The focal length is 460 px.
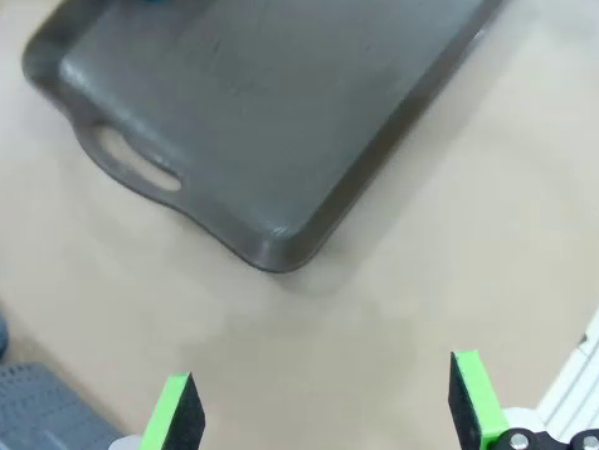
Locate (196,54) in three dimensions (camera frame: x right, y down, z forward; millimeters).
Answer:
(-78, -132, 330)

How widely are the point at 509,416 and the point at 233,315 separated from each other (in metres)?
0.238

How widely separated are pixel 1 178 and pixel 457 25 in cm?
39.6

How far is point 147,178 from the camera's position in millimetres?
319

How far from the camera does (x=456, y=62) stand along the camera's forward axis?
0.301 metres

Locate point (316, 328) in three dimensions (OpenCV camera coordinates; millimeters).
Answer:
(12, 72, 314)

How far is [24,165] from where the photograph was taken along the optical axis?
1.065 ft

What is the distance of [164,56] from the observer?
0.330m

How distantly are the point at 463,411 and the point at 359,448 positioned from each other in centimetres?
22.3

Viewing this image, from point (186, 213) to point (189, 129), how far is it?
70 mm

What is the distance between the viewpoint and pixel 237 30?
33.3 centimetres

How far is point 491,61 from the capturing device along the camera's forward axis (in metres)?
0.338

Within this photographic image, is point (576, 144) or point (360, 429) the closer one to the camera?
point (360, 429)

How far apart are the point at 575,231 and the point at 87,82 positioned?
0.411 meters

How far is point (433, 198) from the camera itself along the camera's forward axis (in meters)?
0.325

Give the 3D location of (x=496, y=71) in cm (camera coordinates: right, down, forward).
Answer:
(16.1, -12.7, 33.7)

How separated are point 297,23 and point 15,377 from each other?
0.331 metres

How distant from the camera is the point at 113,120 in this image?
1.063 feet

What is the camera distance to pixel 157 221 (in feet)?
1.051

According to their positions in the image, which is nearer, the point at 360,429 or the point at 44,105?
the point at 360,429
